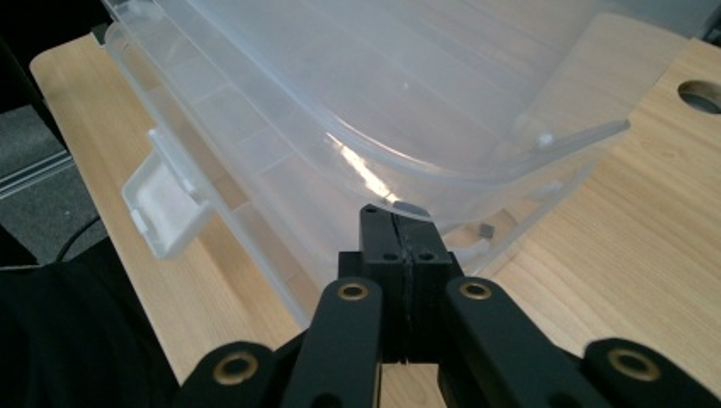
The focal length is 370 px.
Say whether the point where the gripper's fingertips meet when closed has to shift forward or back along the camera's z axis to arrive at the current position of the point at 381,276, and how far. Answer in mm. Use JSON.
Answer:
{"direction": "back", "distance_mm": 33}

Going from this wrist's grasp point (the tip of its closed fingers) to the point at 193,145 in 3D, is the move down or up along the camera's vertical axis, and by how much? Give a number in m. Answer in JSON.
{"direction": "up", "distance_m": 0.041}

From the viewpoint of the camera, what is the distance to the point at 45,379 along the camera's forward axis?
0.245 meters

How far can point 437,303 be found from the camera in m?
0.079

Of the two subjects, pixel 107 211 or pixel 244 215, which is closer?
pixel 244 215

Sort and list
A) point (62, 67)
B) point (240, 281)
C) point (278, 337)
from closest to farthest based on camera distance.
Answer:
1. point (278, 337)
2. point (240, 281)
3. point (62, 67)

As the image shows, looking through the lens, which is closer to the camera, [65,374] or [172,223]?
[172,223]

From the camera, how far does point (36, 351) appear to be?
0.256m

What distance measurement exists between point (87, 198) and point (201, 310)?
111.2 cm

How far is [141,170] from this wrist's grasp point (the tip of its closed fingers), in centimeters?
19.9

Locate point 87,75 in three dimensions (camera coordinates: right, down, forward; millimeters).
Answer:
(-309, -146, 417)

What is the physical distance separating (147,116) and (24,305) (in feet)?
0.641

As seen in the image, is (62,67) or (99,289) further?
(62,67)

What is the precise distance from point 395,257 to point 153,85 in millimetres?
244

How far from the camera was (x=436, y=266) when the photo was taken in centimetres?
7.8

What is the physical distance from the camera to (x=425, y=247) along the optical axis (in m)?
0.086

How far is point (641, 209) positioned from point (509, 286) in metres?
0.134

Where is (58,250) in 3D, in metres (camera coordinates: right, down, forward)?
(-0.831, 0.129, 1.013)

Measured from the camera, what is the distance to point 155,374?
0.293m

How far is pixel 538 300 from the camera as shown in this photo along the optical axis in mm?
257

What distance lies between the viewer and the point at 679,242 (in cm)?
27.6

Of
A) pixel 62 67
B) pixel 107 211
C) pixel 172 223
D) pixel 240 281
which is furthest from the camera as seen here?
pixel 62 67

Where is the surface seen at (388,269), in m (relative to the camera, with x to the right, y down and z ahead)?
(0.006, 0.014, 0.079)

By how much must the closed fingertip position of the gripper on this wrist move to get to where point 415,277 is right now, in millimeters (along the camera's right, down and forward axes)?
(3, 9, -34)

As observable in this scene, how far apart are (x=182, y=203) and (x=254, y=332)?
10.0 centimetres

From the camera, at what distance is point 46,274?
333 millimetres

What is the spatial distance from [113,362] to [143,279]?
2.72 inches
